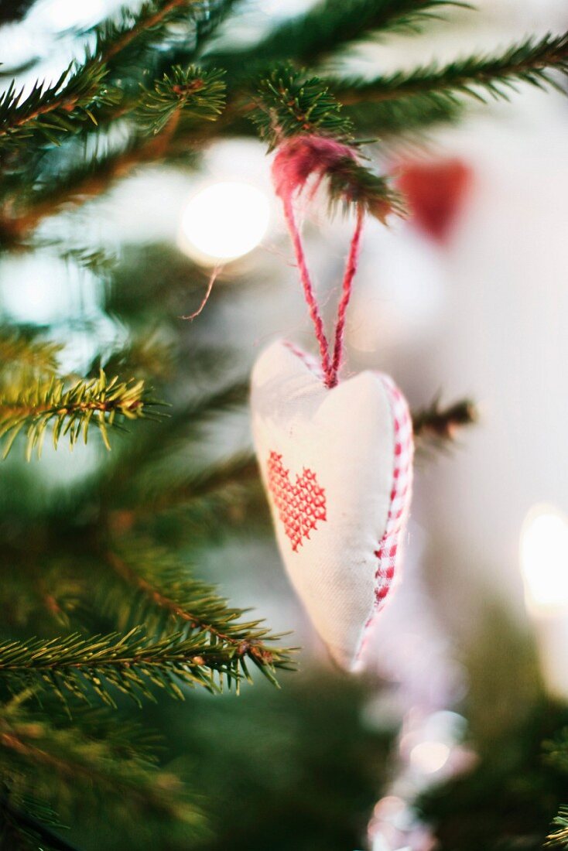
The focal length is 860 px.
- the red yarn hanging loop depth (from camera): 0.241 metres
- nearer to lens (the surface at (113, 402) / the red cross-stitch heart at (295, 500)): the surface at (113, 402)
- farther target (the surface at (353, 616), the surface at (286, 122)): the surface at (353, 616)
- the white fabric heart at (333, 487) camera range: 0.238 metres
